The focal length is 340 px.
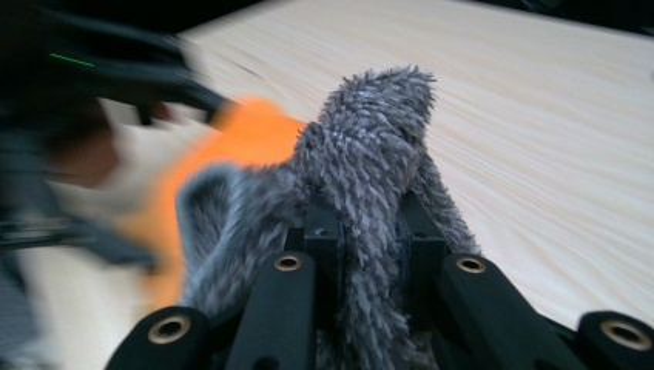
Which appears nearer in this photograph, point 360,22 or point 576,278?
point 576,278

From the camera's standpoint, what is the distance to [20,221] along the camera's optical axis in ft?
0.42

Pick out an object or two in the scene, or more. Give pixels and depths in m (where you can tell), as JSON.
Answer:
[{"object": "grey cloth", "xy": [370, 168], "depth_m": 0.081}, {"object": "orange ball", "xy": [232, 154]}]

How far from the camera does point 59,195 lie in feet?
0.45

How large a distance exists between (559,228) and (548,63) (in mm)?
230

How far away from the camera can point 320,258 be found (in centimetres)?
7.1

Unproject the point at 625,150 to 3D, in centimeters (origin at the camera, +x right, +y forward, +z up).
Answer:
(23.3, 25.9, 2.7)

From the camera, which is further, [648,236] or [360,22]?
[360,22]

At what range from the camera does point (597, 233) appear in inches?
8.31

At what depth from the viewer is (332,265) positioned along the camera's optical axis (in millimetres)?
72

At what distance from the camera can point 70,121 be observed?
16.7 centimetres

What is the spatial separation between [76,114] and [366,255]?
172 millimetres

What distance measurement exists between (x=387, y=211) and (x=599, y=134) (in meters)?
0.29

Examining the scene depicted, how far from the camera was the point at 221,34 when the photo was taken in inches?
20.07

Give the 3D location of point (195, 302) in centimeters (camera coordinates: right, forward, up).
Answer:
(-3.2, 8.2, -2.9)

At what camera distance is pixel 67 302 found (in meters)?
0.21

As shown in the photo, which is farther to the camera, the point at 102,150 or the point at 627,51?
the point at 627,51

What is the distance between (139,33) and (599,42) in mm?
465
